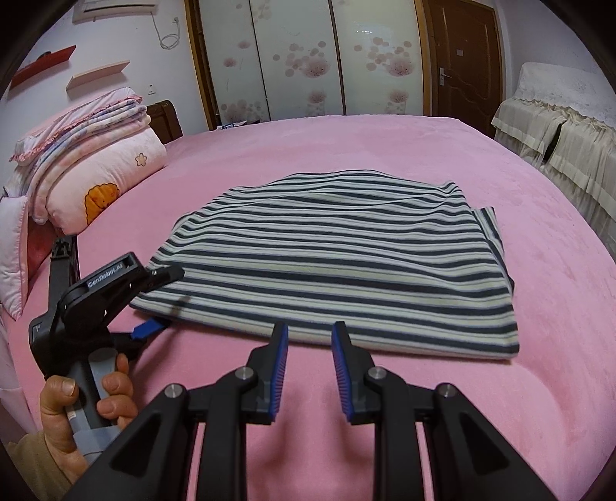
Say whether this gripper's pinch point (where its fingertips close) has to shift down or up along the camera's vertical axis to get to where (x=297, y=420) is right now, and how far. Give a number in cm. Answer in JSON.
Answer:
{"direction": "down", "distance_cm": 7.1}

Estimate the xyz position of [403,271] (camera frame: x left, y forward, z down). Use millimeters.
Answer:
(-92, 220, 5)

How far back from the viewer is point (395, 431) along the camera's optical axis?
0.165 feet

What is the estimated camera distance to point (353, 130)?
0.820m

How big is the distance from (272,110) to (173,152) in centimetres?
115.8

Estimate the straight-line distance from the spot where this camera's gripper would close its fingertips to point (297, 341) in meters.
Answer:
0.066

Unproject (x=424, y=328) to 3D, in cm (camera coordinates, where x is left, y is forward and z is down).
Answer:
(-9.7, 17.9, 5.2)

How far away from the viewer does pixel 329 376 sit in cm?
16.3

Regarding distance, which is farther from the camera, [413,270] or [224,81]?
[224,81]

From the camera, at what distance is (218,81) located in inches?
67.34

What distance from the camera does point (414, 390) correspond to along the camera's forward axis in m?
0.069

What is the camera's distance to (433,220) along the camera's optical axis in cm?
27.4

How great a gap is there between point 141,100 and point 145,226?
0.820 m

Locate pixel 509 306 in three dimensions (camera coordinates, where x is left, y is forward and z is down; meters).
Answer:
(-0.192, 0.163, 0.038)

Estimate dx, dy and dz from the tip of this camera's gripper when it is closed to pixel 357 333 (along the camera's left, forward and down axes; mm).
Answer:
(-38, 55, 18)

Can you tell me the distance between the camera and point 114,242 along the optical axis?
405mm

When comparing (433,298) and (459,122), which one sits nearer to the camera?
(433,298)

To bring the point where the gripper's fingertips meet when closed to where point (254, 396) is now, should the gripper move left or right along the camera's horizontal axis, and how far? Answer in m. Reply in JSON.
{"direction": "left", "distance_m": 0.020}

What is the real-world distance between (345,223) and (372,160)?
292 millimetres

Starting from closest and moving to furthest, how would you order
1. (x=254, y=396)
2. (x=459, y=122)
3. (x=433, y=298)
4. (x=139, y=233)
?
(x=254, y=396) < (x=433, y=298) < (x=139, y=233) < (x=459, y=122)

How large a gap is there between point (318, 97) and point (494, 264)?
213.3cm

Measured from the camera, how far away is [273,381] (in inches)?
2.99

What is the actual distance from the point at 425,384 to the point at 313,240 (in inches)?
7.99

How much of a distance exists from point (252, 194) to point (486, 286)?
1.271ft

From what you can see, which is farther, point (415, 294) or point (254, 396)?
point (415, 294)

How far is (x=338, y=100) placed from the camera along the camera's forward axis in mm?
1693

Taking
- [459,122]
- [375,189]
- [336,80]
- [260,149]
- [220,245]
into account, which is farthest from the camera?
[336,80]
